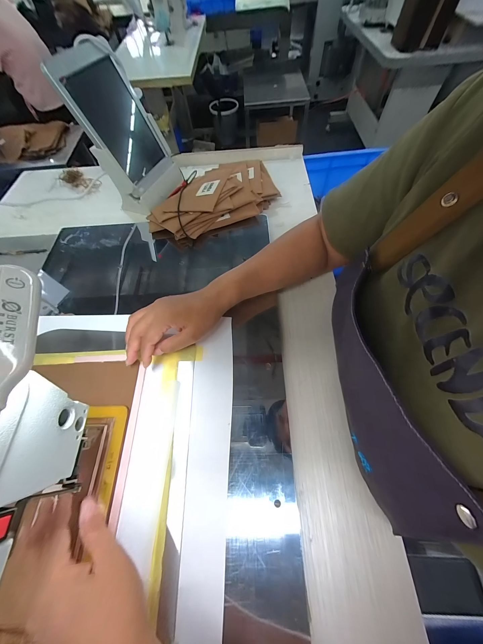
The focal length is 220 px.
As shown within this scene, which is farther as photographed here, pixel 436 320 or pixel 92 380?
pixel 92 380

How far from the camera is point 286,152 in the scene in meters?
0.596

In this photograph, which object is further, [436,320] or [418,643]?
[418,643]

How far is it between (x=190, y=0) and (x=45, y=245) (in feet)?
7.980

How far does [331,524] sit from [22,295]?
1.193 feet

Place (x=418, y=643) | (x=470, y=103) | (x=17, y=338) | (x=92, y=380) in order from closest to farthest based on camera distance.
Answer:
(x=17, y=338) → (x=470, y=103) → (x=418, y=643) → (x=92, y=380)

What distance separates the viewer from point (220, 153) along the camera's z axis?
60.6 centimetres

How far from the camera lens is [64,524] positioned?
8.39 inches

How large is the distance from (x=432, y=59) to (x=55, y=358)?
217.3cm

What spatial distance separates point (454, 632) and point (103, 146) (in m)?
1.044

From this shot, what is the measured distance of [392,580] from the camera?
0.226 m

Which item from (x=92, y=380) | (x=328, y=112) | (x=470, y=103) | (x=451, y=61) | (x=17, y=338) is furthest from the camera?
(x=328, y=112)

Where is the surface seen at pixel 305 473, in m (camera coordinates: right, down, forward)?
(0.077, 0.185, 0.271)

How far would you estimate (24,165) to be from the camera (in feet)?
4.566

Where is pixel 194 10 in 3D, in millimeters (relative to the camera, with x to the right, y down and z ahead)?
(-343, -2297, 1650)

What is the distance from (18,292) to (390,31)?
2300mm

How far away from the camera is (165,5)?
136.6 centimetres

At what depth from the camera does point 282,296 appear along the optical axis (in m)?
0.400

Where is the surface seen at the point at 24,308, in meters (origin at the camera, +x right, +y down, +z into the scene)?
(-0.147, -0.009, 0.152)

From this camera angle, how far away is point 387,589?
8.80 inches

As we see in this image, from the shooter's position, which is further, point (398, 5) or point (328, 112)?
point (328, 112)

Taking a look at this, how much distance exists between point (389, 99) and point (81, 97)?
1845 millimetres

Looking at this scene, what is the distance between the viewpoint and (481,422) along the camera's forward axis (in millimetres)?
150
